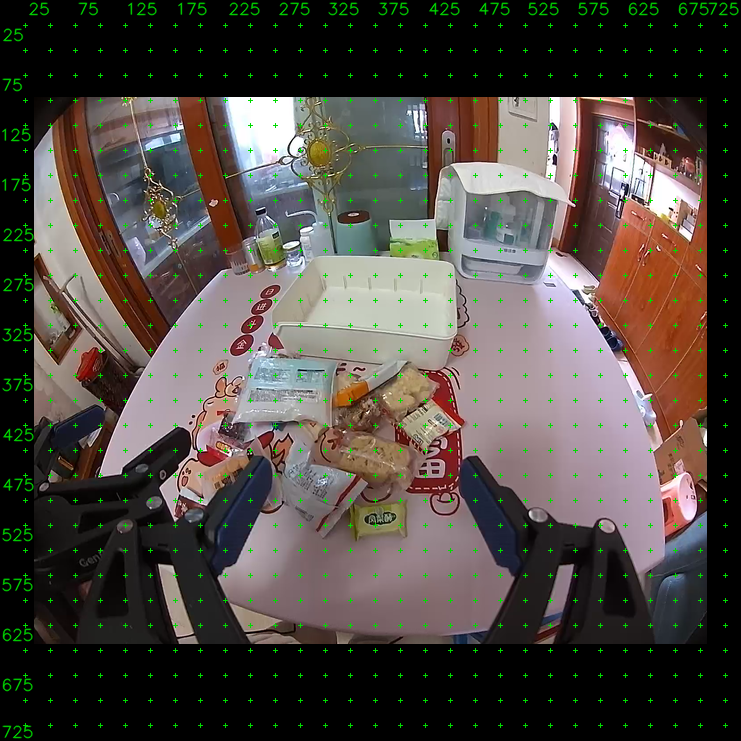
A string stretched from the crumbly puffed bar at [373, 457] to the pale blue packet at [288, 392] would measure 15.2 centimetres.
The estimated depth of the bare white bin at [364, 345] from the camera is 42.6 centimetres.
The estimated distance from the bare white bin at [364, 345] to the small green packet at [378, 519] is 25.8 centimetres.
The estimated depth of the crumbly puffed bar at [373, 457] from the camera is 32.7 centimetres.
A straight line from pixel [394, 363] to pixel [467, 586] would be 33.0 centimetres long.
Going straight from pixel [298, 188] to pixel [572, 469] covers 91.2 centimetres.
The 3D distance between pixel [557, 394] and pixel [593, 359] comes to 17.0 centimetres.
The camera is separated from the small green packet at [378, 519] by 28.5 centimetres.
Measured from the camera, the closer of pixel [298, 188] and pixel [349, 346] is pixel [349, 346].
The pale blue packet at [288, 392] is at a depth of 37.5 centimetres.
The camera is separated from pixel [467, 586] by 23.0 centimetres.
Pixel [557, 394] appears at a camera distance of 39.4 centimetres.
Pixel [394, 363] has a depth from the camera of 40.9 centimetres.
